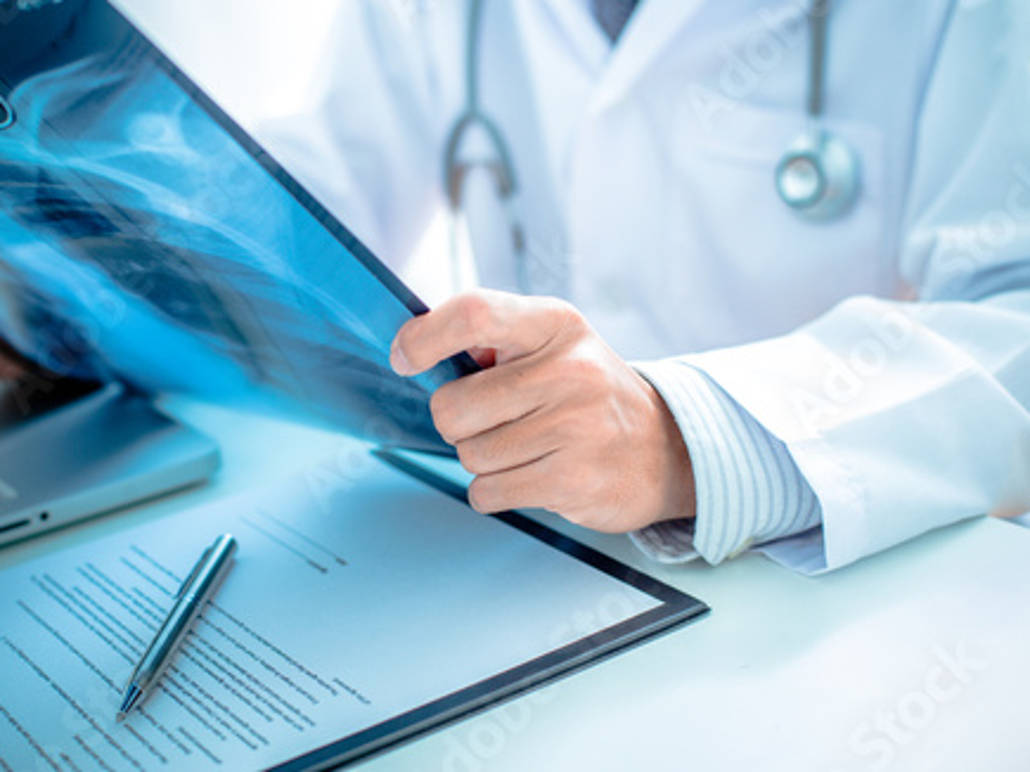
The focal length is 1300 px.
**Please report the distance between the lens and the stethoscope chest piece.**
80.4 centimeters

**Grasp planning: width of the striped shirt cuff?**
8.0 centimeters

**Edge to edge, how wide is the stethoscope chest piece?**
5.1 centimeters

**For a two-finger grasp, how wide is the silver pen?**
1.0 centimeters

